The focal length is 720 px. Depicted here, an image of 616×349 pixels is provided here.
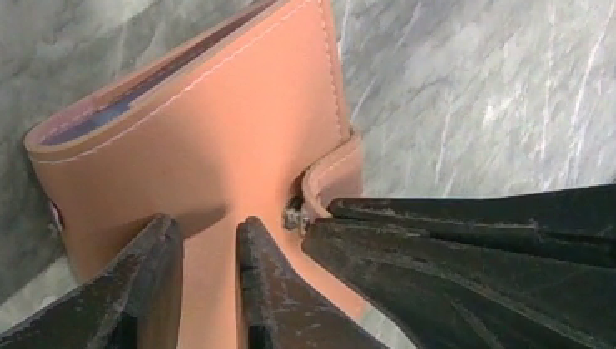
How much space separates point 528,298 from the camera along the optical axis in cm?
13.3

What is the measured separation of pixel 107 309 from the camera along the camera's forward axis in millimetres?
92

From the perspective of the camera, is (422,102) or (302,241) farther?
(422,102)

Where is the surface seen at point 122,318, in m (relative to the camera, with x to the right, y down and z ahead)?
(-0.024, 0.018, 0.090)

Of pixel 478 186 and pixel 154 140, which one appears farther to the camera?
pixel 478 186

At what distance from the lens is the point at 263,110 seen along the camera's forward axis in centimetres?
15.7

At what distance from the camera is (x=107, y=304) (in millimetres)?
94

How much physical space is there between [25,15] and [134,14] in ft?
0.08

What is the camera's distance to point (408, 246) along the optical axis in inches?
6.01

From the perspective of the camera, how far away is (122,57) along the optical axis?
14.4cm

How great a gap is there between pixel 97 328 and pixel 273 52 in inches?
3.28

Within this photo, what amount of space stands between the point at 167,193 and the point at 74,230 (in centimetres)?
2.0

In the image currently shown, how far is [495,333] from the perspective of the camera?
0.473 feet

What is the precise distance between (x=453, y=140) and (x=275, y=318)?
0.647 ft

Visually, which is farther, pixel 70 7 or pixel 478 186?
pixel 478 186

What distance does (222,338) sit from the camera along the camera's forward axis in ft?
0.56

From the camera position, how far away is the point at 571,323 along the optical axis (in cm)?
12.6

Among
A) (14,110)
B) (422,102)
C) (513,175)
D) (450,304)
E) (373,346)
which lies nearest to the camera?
(373,346)

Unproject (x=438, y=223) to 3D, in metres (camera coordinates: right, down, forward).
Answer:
(0.027, 0.010, 0.153)

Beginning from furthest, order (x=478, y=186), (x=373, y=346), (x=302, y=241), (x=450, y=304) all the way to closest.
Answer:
1. (x=478, y=186)
2. (x=302, y=241)
3. (x=450, y=304)
4. (x=373, y=346)

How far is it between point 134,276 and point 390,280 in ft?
0.22

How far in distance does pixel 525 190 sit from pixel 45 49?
0.909 ft

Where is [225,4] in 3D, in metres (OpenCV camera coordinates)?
(-0.019, -0.039, 0.162)
